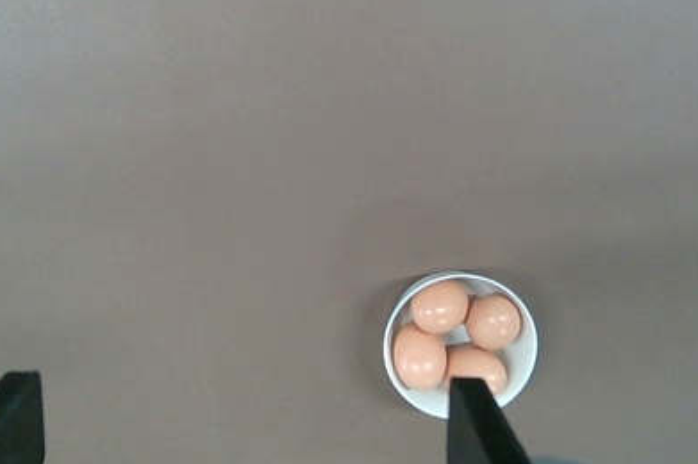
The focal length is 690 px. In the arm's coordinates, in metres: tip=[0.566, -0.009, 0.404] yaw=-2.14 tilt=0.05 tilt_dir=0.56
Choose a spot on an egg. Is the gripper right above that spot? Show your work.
Egg: pixel (418, 352)
Going straight down, the gripper lands at: (301, 166)
Error right in the picture ≈ 0.090 m
Error up in the picture ≈ -0.139 m
Picture right, in the arm's axes = (cos(yaw), sin(yaw)) = (cos(-2.14), sin(-2.14)) = (-0.539, -0.842)
Picture up, in the arm's axes = (-sin(yaw), cos(yaw)) = (0.842, -0.539)
Move = error right * picture right + error up * picture up = 0.090 * (-0.539, -0.842) + (-0.139) * (0.842, -0.539) = (-0.166, -0.001) m
Goal = tip + move = (0.566, -0.009) + (-0.166, -0.001) = (0.400, -0.010) m
Length of the move = sqrt((-0.166)^2 + (-0.001)^2) = 0.166 m
Lined up (within 0.02 m)? 0.166 >= 0.02, so no
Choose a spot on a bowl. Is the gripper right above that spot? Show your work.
Bowl: pixel (520, 356)
Going straight down, the gripper lands at: (301, 166)
Error right in the picture ≈ 0.171 m
Error up in the picture ≈ -0.146 m
Picture right, in the arm's axes = (cos(yaw), sin(yaw)) = (cos(-2.14), sin(-2.14)) = (-0.539, -0.842)
Picture up, in the arm's axes = (-sin(yaw), cos(yaw)) = (0.842, -0.539)
Move = error right * picture right + error up * picture up = 0.171 * (-0.539, -0.842) + (-0.146) * (0.842, -0.539) = (-0.215, -0.065) m
Goal = tip + move = (0.566, -0.009) + (-0.215, -0.065) = (0.351, -0.074) m
Length of the move = sqrt((-0.215)^2 + (-0.065)^2) = 0.225 m
Lined up (within 0.02 m)? 0.225 >= 0.02, so no
